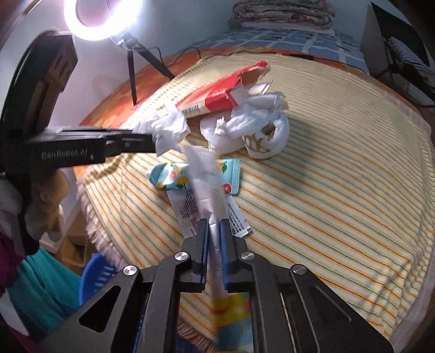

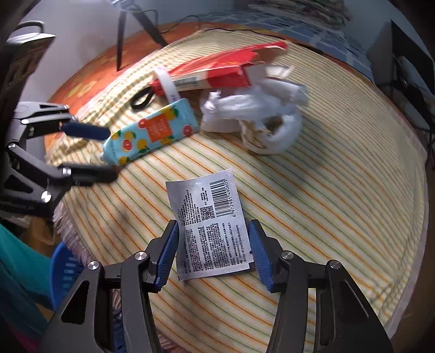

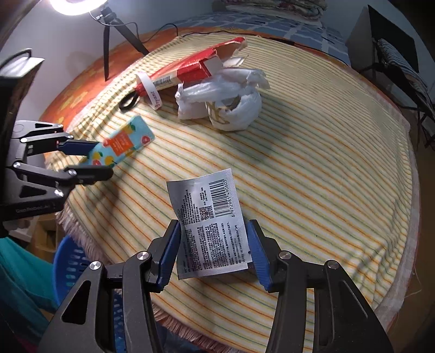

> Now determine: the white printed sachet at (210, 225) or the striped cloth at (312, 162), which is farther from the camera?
the striped cloth
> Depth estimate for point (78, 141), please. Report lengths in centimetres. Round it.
14 cm
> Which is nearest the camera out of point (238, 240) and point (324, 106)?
point (238, 240)
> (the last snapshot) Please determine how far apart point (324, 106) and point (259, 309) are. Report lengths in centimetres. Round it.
24 cm
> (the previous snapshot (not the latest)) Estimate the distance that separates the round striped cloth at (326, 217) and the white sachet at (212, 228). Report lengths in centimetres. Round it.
10 cm
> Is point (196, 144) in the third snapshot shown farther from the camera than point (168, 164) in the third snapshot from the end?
no
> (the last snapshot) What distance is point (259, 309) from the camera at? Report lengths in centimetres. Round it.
10 cm
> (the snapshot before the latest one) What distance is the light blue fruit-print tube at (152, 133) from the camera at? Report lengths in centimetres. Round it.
15 cm
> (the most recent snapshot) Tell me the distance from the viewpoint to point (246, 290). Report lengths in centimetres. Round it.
11 cm
